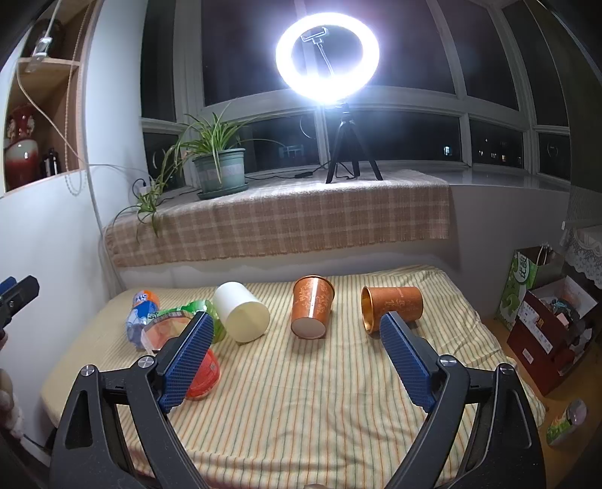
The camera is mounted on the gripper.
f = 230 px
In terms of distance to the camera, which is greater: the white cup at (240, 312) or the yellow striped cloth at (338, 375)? The white cup
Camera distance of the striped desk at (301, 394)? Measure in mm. About 246 mm
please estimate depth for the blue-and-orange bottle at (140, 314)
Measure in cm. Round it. About 33 cm
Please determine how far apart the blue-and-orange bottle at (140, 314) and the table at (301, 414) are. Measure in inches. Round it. About 12 in
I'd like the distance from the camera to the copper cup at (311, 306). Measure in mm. About 329 mm
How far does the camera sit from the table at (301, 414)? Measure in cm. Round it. About 22 cm
